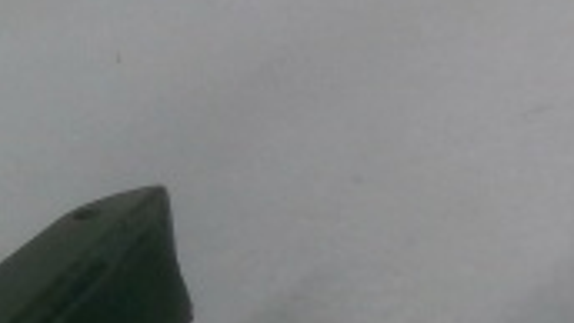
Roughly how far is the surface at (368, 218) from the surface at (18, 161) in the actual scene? Straight-line distance, the surface at (368, 218) to the surface at (18, 161): 2.6 inches.
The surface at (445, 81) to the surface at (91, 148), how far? The distance of the surface at (445, 81) from the surface at (91, 148) is about 2.8 inches.
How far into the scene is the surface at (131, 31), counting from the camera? The surface at (131, 31) appears at a camera distance of 6.4 inches.
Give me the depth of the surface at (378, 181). From where the picture was taken, the surface at (378, 181) is about 5.4 inches away.
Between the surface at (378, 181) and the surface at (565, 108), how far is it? The surface at (378, 181) lies at a distance from the surface at (565, 108) of about 1.7 inches.
